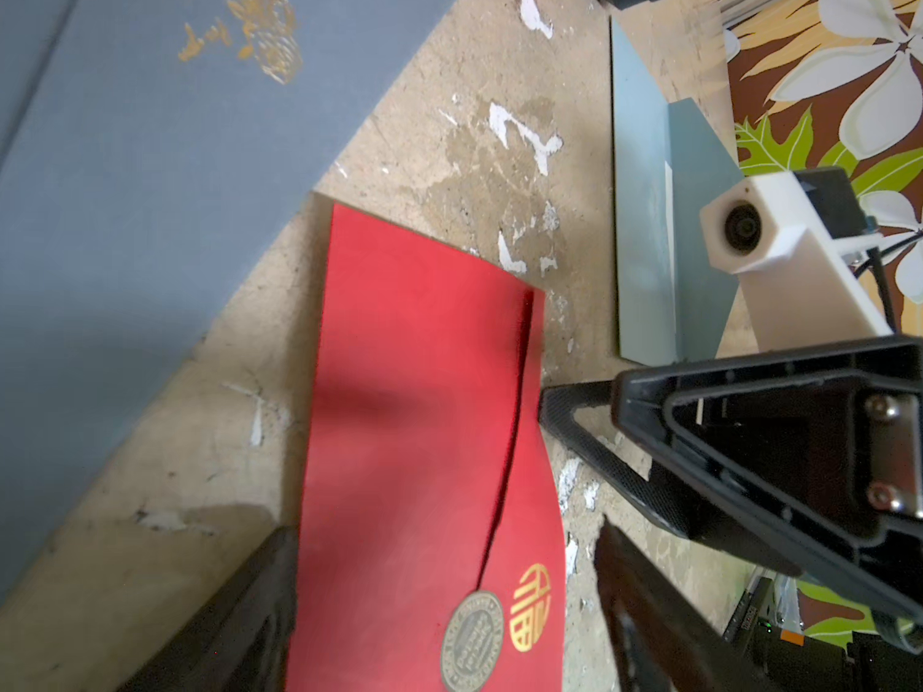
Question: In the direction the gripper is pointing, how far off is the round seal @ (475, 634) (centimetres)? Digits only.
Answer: 1.1

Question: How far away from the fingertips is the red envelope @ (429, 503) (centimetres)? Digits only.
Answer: 2.9

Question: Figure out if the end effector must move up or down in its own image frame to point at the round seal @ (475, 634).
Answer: down

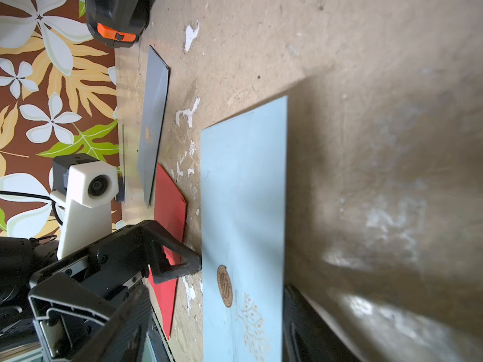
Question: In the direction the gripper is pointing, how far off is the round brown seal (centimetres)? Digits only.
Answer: 4.3

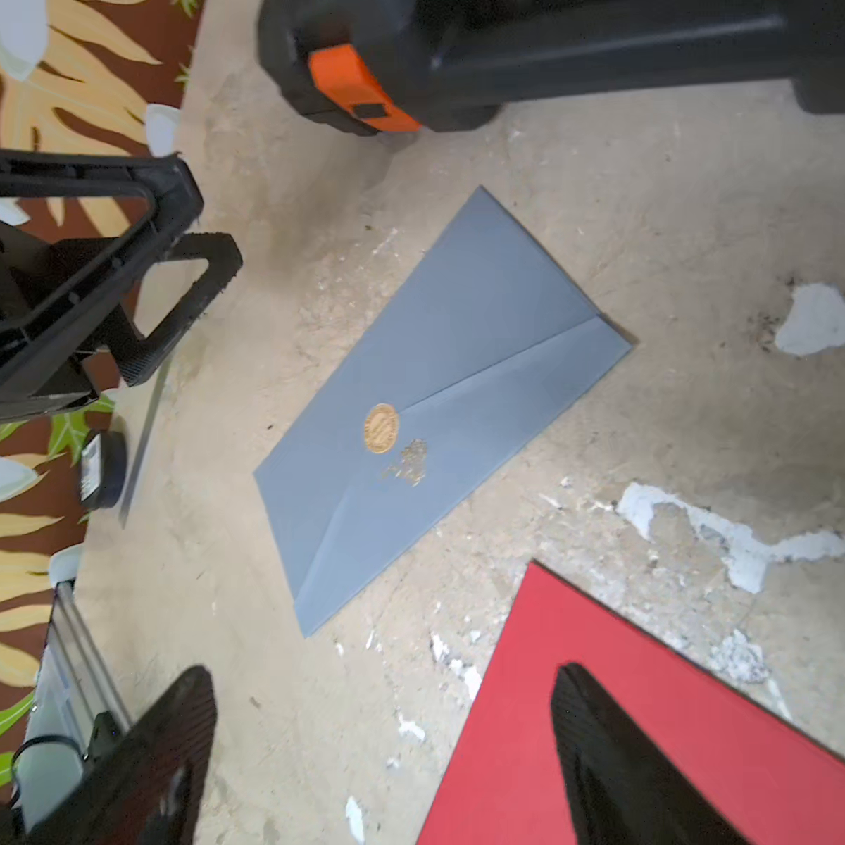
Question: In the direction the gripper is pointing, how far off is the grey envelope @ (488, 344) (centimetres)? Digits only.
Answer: 14.5

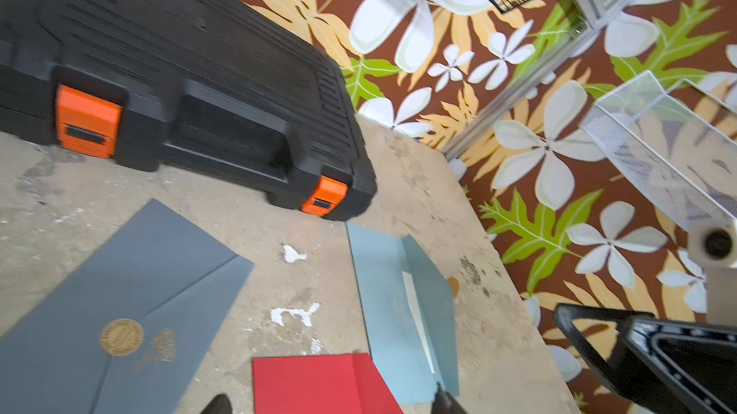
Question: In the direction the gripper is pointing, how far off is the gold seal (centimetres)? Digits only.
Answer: 10.6

